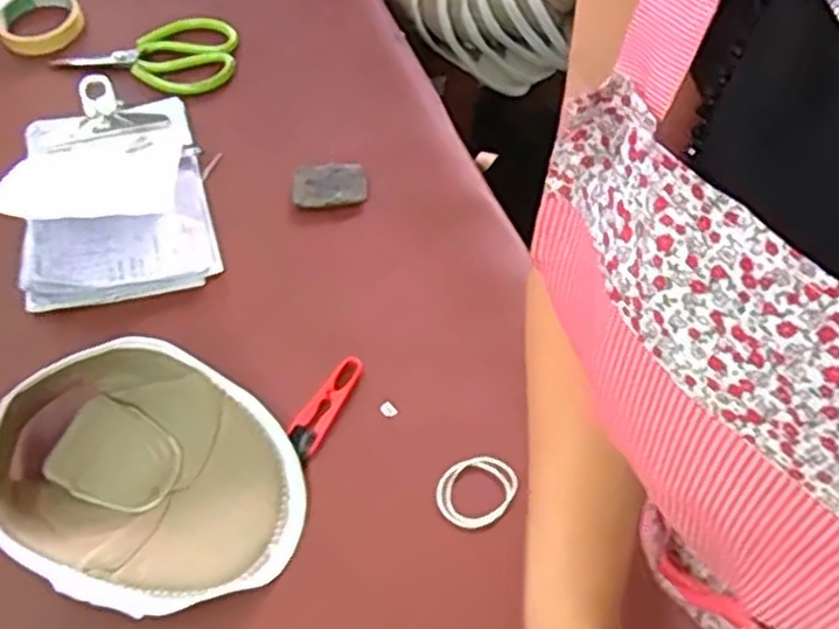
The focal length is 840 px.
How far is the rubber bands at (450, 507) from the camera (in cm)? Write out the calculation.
Edge pixels: (434, 493), (518, 493)
Physical size ≈ 6.2 cm
Size in pixels = 518 − 434 = 84 px
Depth = focal length × physical size ÷ size in pixels = 840 × 6.2 ÷ 84 = 62.0 cm
